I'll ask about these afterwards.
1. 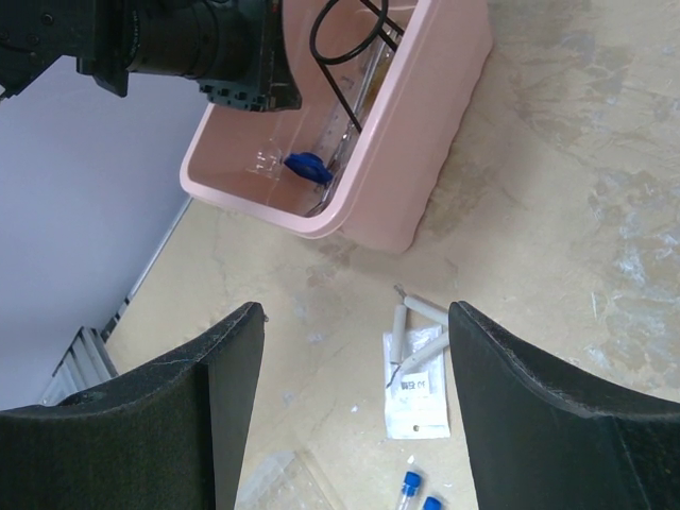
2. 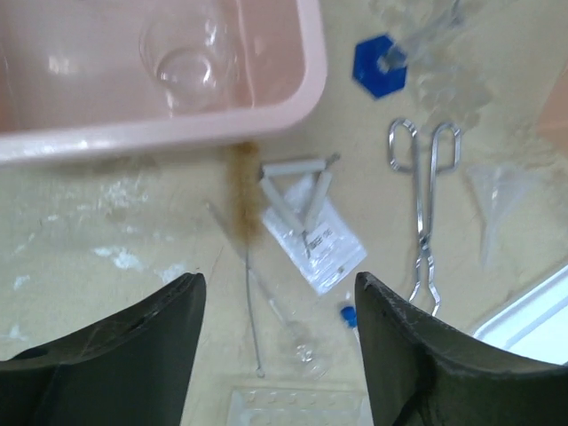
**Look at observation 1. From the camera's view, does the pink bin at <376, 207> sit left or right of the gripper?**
right

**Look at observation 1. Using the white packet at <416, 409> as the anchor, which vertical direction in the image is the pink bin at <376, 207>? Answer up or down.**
up

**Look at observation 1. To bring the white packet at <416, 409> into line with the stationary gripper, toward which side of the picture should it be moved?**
left

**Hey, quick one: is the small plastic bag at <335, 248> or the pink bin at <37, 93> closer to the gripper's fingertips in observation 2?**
the small plastic bag

